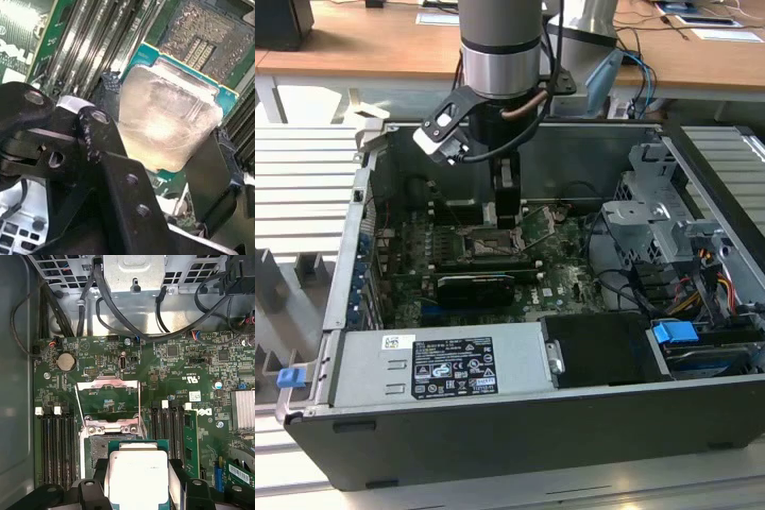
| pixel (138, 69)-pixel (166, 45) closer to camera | pixel (138, 69) |
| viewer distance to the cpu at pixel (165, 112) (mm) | 143 |
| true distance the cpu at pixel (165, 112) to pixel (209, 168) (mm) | 28 |
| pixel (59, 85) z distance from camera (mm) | 229 |
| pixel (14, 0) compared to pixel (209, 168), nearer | pixel (209, 168) |
